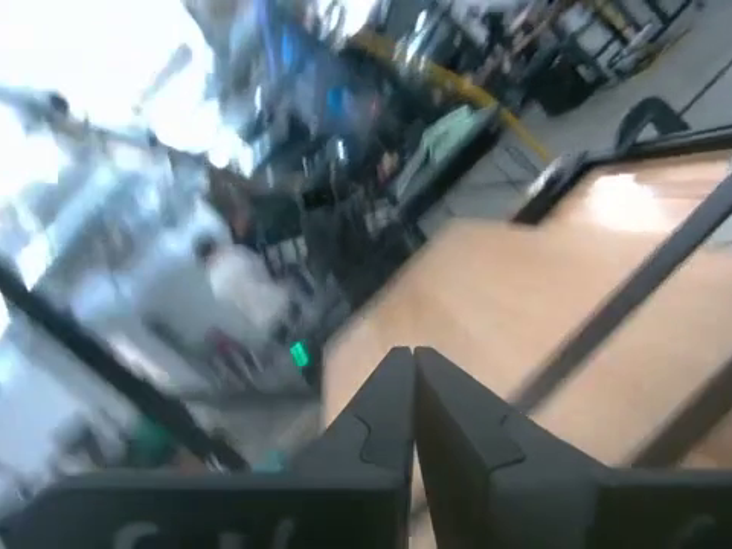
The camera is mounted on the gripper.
> The point at (77, 353) to the point at (705, 288), how far? Give it in cm.
about 79.8 cm
> Which is further into the scene, the point at (131, 273) or the point at (459, 452)?
the point at (131, 273)
> Looking at this photo, what's the depth of the point at (154, 34)? Give it in cm.
about 379.7 cm
> From where this photo was taken, how far away is the point at (705, 288)? Give it in cm.
about 15.1 cm
